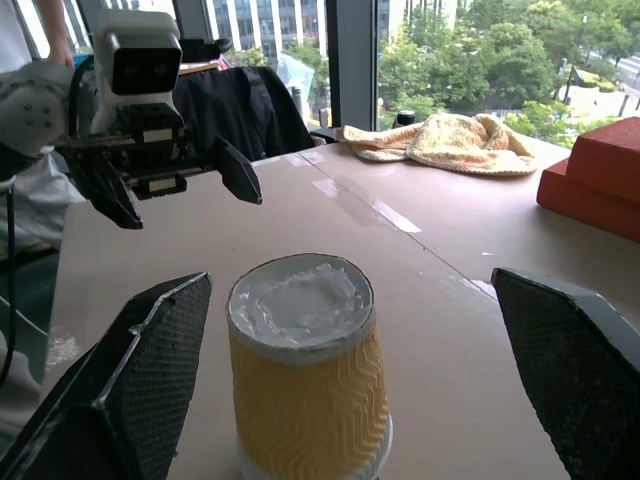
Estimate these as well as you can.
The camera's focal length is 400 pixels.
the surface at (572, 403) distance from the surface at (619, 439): 1 centimeter.
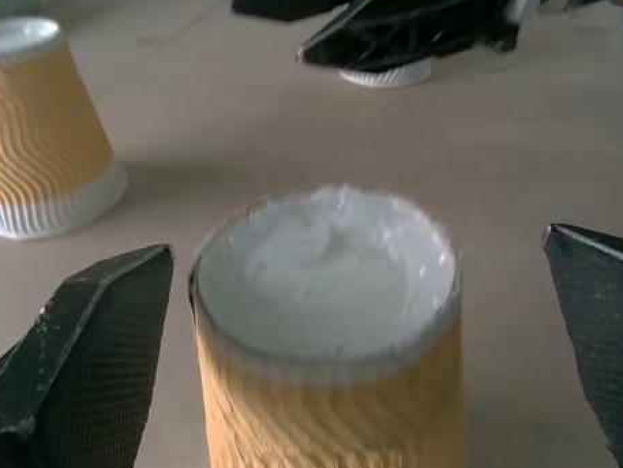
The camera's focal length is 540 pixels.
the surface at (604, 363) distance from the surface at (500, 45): 17 centimeters.
